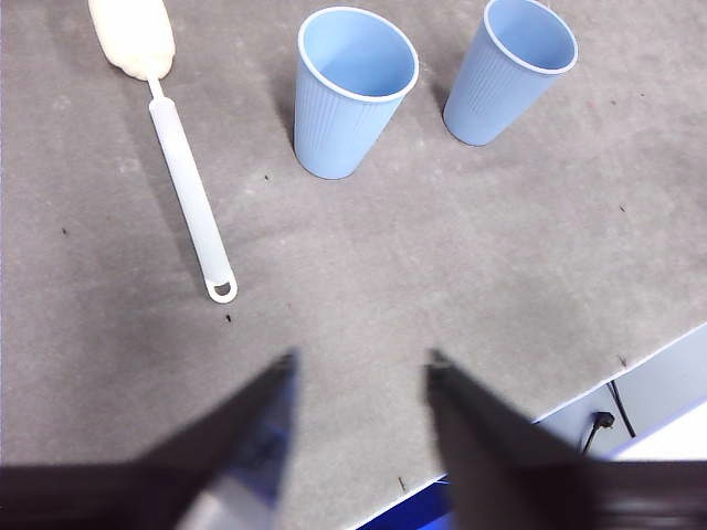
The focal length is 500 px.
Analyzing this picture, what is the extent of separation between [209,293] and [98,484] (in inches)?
11.76

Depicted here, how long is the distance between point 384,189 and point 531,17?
0.180m

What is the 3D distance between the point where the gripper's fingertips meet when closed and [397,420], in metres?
0.230

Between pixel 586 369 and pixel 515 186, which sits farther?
pixel 515 186

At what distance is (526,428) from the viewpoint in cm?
8.9

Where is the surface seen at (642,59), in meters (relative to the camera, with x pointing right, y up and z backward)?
(0.346, 0.256, -0.621)

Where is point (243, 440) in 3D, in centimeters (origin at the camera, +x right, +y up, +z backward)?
(-2.1, -3.1, -8.8)

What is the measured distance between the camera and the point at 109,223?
34.9 cm

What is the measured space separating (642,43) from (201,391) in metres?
0.663

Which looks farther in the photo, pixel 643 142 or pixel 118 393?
pixel 643 142

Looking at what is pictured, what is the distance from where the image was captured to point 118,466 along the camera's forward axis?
0.058 meters

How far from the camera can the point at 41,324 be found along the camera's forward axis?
0.310 m

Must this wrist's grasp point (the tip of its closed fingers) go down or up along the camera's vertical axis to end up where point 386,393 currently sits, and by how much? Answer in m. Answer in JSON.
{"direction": "down", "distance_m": 0.063}

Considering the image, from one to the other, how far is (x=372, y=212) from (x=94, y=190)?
207 mm

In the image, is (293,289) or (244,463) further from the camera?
(293,289)

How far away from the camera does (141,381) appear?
0.313 meters

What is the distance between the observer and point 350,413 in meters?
0.340

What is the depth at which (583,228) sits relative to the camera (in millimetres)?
473

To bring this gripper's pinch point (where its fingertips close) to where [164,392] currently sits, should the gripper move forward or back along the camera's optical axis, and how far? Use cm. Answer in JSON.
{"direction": "forward", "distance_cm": 18.1}

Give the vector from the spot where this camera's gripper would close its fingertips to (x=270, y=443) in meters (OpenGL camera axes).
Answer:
(-0.019, -0.010, 0.029)

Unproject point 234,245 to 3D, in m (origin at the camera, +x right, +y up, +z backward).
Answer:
(-0.093, 0.015, -0.368)

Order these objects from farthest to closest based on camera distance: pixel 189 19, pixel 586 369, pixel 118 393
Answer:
pixel 189 19, pixel 586 369, pixel 118 393

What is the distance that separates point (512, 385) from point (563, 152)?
0.258 meters

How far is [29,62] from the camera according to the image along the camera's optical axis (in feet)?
1.267

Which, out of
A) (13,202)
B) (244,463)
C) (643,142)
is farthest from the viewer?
(643,142)

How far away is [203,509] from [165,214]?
1.056 feet

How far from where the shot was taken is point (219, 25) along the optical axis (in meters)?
0.456
